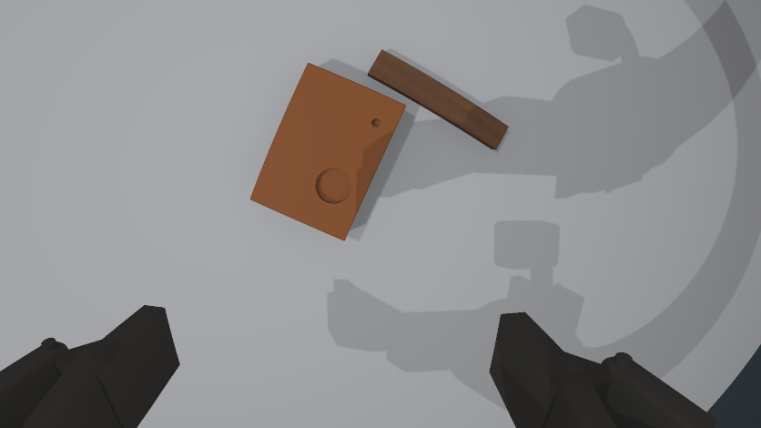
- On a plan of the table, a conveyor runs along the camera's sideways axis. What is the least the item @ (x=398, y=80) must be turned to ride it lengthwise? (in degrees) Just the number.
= 29
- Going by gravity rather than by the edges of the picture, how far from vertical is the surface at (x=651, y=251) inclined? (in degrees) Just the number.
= 90
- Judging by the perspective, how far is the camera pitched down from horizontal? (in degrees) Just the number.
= 78
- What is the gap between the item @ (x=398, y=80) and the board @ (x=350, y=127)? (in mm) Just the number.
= 7
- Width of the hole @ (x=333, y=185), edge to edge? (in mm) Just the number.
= 19
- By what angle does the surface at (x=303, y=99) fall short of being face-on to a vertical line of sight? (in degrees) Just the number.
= 0
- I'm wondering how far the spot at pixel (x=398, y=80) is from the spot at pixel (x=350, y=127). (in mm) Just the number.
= 38
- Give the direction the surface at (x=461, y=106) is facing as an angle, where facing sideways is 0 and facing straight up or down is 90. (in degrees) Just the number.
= 90
